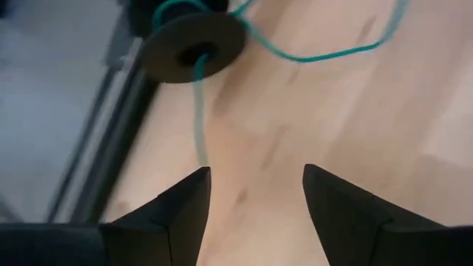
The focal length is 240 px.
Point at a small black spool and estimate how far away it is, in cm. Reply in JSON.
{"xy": [196, 33], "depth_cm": 13.5}
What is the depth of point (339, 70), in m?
0.148
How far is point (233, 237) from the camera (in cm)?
16.5
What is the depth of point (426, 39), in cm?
13.4
